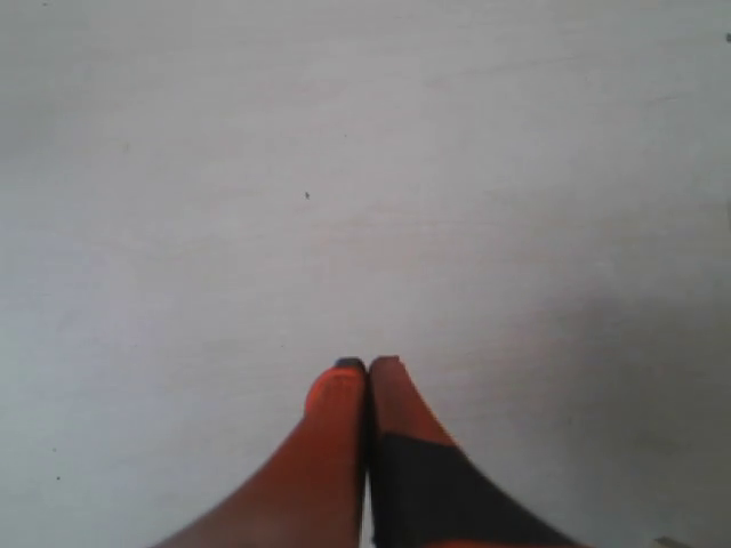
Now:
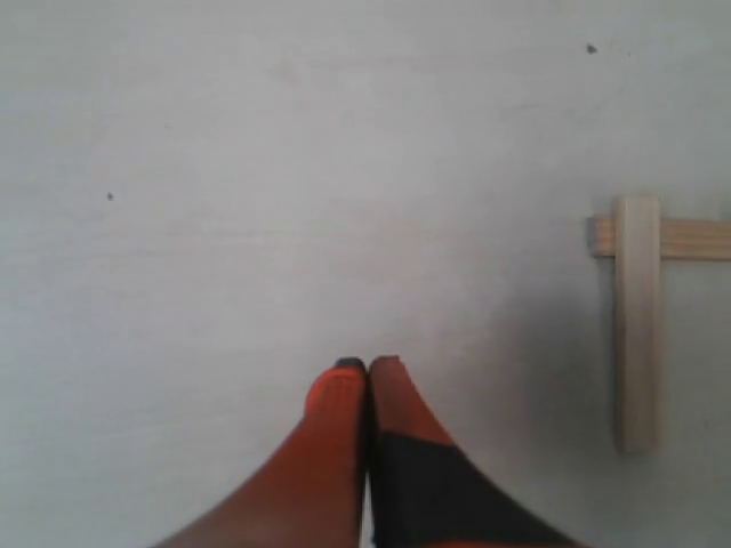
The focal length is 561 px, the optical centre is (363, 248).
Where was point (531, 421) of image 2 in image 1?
[683, 394]
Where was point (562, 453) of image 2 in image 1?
[714, 425]
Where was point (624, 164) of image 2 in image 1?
out of view
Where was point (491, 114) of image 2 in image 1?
[633, 106]
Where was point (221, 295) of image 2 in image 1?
[394, 274]
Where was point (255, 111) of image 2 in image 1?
[416, 117]
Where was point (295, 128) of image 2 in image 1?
[451, 130]
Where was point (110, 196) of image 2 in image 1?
[305, 194]
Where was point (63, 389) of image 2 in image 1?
[276, 349]
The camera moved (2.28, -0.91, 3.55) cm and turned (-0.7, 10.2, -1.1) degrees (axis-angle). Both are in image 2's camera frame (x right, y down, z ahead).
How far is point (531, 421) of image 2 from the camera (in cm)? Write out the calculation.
Match in image 1: (683, 394)
Lens distortion: small
Without the rotation = (683, 394) rotated by (0.7, -10.2, 1.1) degrees = (558, 380)
Disparity in y = 380 - 421 = -41 px
Pixels from centre = 380 - 248 = 132 px
Depth = (focal length * move down - pixels from centre * move ahead) / disparity = (561 * (-0.91) - 132 * 3.55) / (-41) = (-510.51 - 468.6) / (-41) = -979.11 / (-41) = 23.9 cm
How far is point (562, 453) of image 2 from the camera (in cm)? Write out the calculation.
Match in image 1: (714, 425)
Lens distortion: small
Without the rotation = (714, 425) rotated by (0.7, -10.2, 1.1) degrees = (584, 408)
Disparity in y = 408 - 453 = -45 px
Pixels from centre = 408 - 248 = 160 px
Depth = (focal length * move down - pixels from centre * move ahead) / disparity = (561 * (-0.91) - 160 * 3.55) / (-45) = (-510.51 - 568) / (-45) = -1078.51 / (-45) = 24.0 cm
